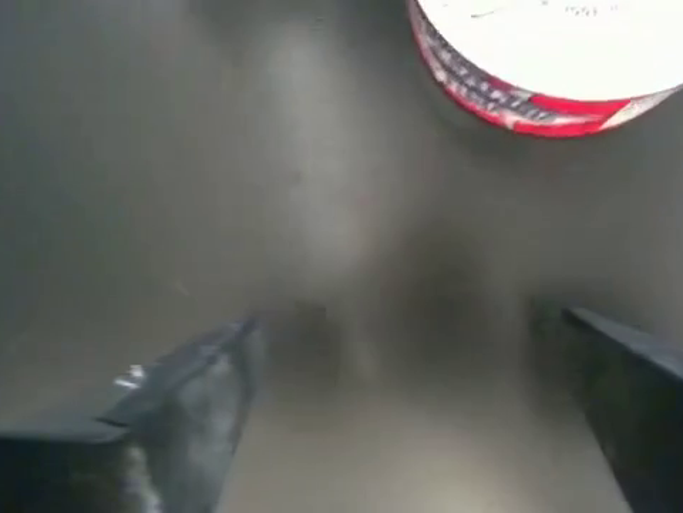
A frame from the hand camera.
[request] is the surface at (369, 250) further away than 0.1 metres from cam
A) Yes B) No
[reply] A
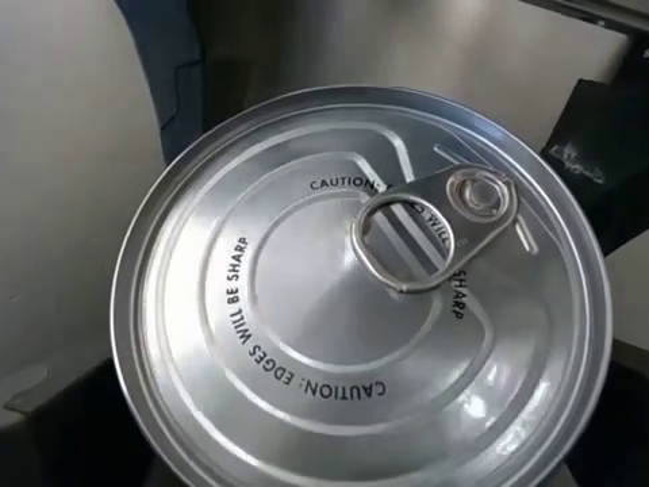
[request] is the surface at (465, 296) further away than 0.1 metres from cam
A) No B) Yes
[reply] A
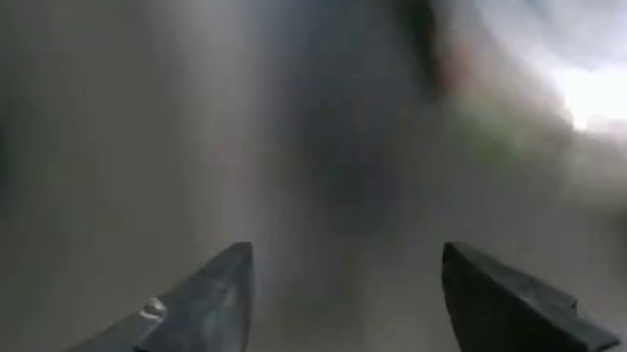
[request] is the surface at (524, 204) further away than 0.4 metres from cam
A) No B) Yes
[reply] A
